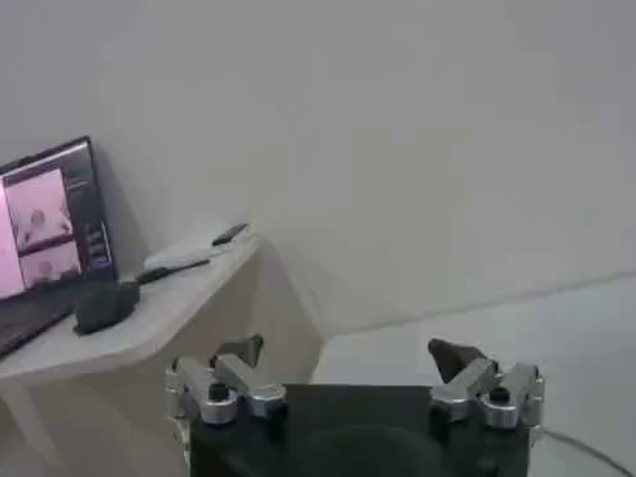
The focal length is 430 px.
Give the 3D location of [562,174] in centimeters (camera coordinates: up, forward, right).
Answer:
(9.2, 60.6, 35.3)

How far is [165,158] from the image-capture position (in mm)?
744

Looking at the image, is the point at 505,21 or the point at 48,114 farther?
the point at 48,114

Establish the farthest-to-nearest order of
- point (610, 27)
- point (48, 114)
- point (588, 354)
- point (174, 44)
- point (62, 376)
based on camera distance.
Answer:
point (48, 114), point (174, 44), point (610, 27), point (588, 354), point (62, 376)

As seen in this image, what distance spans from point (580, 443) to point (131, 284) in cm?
53.5

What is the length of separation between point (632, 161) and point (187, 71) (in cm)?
68.0

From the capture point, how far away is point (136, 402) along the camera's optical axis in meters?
0.910

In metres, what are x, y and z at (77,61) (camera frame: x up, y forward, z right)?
(0.303, 0.736, -0.413)

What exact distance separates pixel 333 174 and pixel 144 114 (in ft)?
1.123

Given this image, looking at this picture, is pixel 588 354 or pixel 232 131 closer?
pixel 588 354

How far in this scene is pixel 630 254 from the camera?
0.611 metres

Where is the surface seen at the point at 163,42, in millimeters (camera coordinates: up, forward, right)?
(317, 691, -248)

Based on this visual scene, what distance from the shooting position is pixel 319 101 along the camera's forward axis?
65.9 centimetres

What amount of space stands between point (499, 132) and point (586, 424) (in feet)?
1.282

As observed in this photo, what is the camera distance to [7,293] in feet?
2.605

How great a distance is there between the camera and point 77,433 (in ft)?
3.224

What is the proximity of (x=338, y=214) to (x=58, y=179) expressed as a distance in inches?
19.93

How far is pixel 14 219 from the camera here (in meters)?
0.795

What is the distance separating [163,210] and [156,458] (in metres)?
0.572

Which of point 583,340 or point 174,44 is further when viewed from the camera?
point 174,44

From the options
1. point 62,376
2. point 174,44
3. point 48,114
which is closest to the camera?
point 62,376

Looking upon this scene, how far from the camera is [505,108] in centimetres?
60.1

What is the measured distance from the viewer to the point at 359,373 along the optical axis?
2.022 feet
